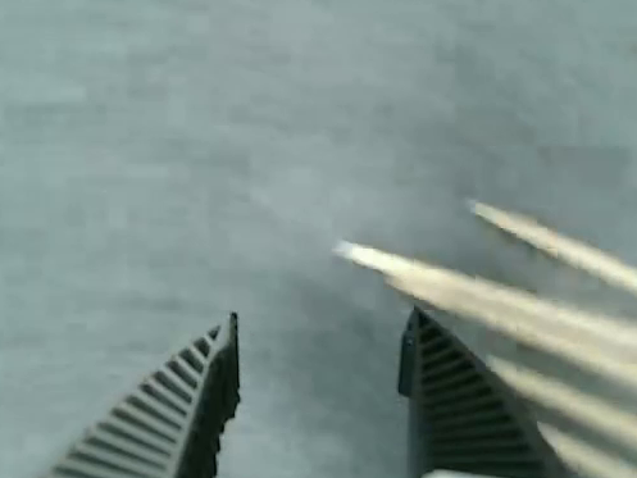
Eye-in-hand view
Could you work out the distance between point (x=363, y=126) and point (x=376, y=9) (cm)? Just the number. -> 4.3
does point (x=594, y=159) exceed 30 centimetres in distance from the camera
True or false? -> False.
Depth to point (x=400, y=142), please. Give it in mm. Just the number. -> 189
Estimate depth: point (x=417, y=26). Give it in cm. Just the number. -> 19.9
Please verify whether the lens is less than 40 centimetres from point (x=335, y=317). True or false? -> True.
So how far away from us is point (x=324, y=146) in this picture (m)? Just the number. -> 0.186
